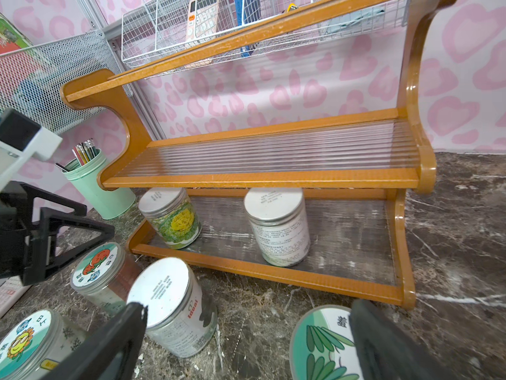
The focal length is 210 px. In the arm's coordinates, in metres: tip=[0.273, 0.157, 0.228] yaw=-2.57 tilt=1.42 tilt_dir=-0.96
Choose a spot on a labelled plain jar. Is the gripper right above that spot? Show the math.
Labelled plain jar: at (275, 208)
Where the gripper would land: below the image
Gap right in the image ≈ 0.014 m
Gap up in the image ≈ 0.175 m
Image right, in the arm's axes = (cos(yaw), sin(yaw)) = (cos(-2.57), sin(-2.57)) = (-0.841, -0.541)
Image up, in the arm's axes = (-sin(yaw), cos(yaw)) = (0.541, -0.841)
Move = gap right * image right + gap up * image up = 0.014 * (-0.841, -0.541) + 0.175 * (0.541, -0.841) = (0.083, -0.155) m
Goal = tip + move = (0.273, 0.157) + (0.083, -0.155) = (0.356, 0.002) m
Length of the move = sqrt(0.083^2 + (-0.155)^2) = 0.176 m
Lined up (within 0.02 m)? 0.176 >= 0.02, so no
